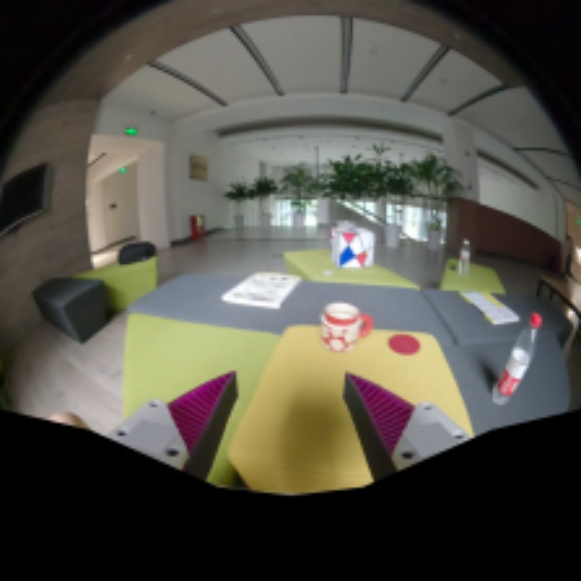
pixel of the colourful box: (351, 250)
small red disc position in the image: (403, 341)
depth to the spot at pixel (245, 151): 676 cm
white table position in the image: not in this picture
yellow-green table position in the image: (286, 390)
